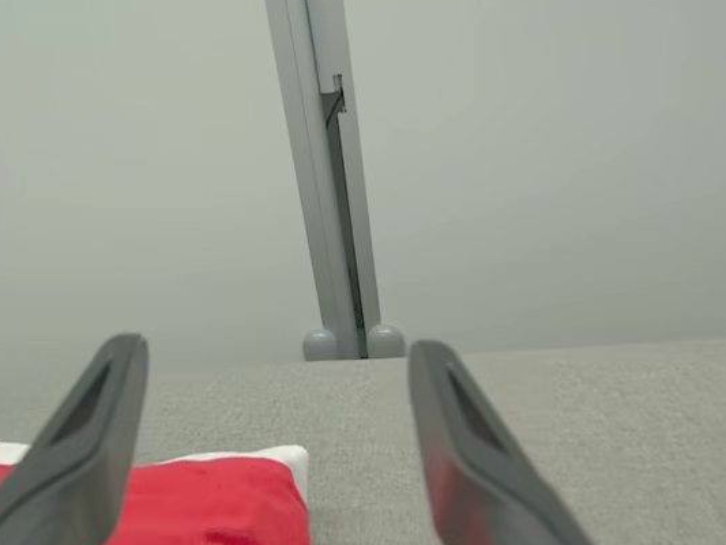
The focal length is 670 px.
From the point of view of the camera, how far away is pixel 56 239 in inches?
27.81

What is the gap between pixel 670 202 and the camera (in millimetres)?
630

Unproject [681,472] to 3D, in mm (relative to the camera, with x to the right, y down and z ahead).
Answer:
(133, 84, 290)

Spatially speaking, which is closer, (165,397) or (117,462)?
(117,462)

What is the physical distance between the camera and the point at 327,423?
13.82 inches

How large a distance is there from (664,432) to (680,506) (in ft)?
0.173

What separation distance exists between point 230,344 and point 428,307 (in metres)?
0.222

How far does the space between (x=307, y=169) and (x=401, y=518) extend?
0.438 meters

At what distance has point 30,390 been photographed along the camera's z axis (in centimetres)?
43.9

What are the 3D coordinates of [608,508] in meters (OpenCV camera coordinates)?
(0.098, 0.095, 0.272)

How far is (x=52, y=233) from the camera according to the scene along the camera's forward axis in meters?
0.704

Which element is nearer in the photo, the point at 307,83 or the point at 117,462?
the point at 117,462

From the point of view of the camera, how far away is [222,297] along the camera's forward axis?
714 millimetres

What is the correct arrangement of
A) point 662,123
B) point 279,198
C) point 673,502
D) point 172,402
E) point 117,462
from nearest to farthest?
point 117,462
point 673,502
point 172,402
point 662,123
point 279,198

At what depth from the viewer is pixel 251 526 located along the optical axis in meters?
0.211

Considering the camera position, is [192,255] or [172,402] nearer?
[172,402]

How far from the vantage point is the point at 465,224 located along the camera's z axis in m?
0.658

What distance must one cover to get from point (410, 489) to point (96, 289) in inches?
21.47

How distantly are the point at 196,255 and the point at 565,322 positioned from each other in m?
0.382

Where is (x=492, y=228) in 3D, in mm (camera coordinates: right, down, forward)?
(121, -42, 658)

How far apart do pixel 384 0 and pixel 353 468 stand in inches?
16.86

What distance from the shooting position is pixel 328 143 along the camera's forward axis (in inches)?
25.77

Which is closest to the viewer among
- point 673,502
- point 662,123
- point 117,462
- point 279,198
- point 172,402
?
point 117,462
